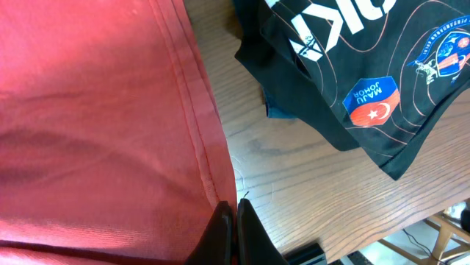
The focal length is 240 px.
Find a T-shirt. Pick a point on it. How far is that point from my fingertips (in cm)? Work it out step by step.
Where the fingertips would meet: pixel (232, 219), depth ≈ 9.5 cm
T-shirt: pixel (377, 52), depth ≈ 15.7 cm
Ahead = object depth - fingertip depth = 15.7 - 9.5 = 6.2 cm
Right of the fingertips ≈ 9.6 cm
Down from the fingertips ≈ -8.7 cm
Straight-line distance = √(ahead² + right² + down²) = √(6.2² + 9.6² + (-8.7)²) = 14.4 cm
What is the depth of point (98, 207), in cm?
21.9
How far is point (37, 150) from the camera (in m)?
0.220
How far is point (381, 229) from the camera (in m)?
0.394
